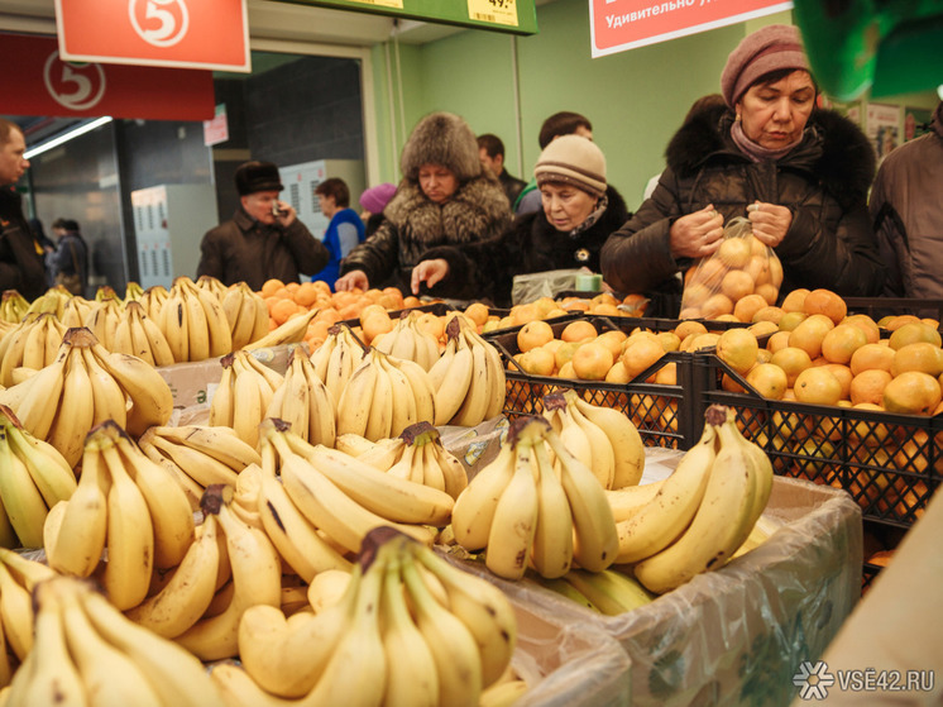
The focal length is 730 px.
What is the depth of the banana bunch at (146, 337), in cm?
218.9
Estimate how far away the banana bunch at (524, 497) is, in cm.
97.0
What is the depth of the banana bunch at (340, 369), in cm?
181.0
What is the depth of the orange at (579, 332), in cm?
221.3
